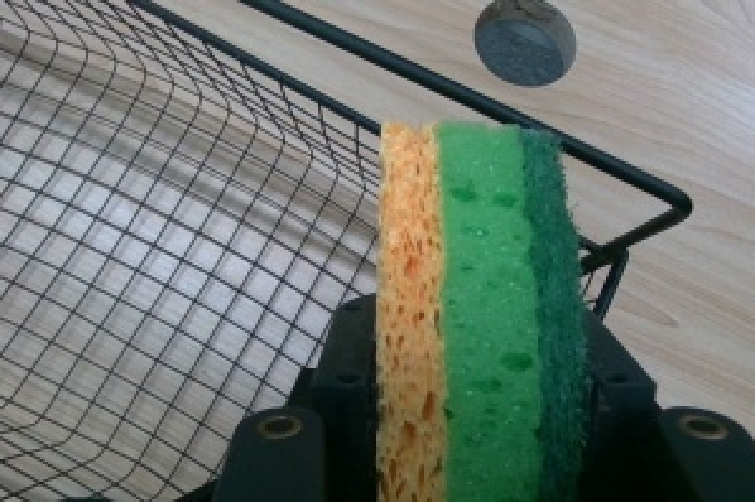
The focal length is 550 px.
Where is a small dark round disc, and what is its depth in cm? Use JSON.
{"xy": [523, 39], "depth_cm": 26.9}
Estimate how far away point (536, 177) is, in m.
0.076
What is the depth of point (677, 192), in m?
0.115
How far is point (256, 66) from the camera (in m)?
0.160
